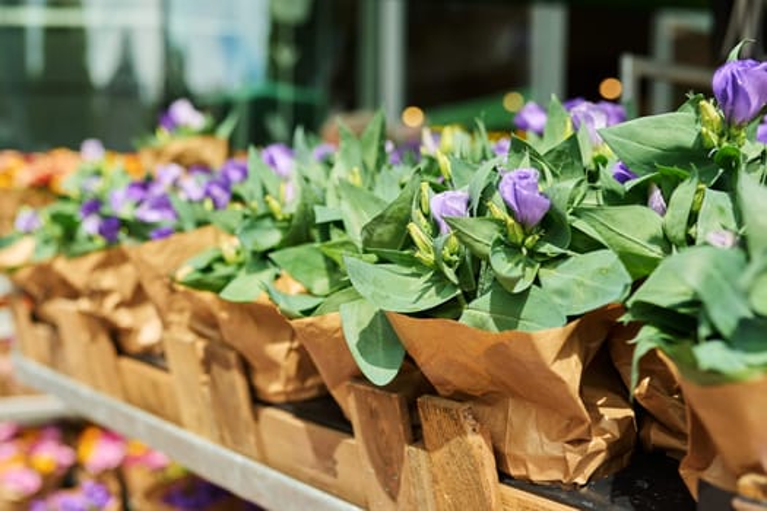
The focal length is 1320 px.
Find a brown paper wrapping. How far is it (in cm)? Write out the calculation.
Position in the image: (532, 392)
Edges: (389, 316), (631, 444)
Size in pixels = sqrt((631 - 389)**2 + (444 - 316)**2) = 274 px
Actual size ~ 19.8 cm
Distance from the camera = focal length * actual size / size in pixels = 1320 * 19.8 / 274 = 95.4 cm
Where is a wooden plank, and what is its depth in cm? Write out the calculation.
Position in the image: (231, 400)
Edges: (215, 342), (249, 456)
Size in pixels = sqrt((249 - 215)**2 + (456 - 342)**2) = 119 px
Actual size ~ 11.3 cm
Distance from the camera = focal length * actual size / size in pixels = 1320 * 11.3 / 119 = 125.3 cm
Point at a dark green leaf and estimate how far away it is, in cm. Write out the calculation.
Position in the image: (399, 286)
Edges: (349, 276), (456, 295)
Size in pixels = sqrt((456 - 349)**2 + (295 - 276)**2) = 109 px
Actual size ~ 7.9 cm
Distance from the camera = focal length * actual size / size in pixels = 1320 * 7.9 / 109 = 95.7 cm
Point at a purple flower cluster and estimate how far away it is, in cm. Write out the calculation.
Position in the image: (523, 196)
Edges: (513, 171), (536, 224)
Size in pixels = sqrt((536 - 513)**2 + (224 - 171)**2) = 58 px
Actual size ~ 3.9 cm
Distance from the camera = focal length * actual size / size in pixels = 1320 * 3.9 / 58 = 88.8 cm
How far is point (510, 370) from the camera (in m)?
0.921
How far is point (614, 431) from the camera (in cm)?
96.0
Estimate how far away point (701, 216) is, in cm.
88.3
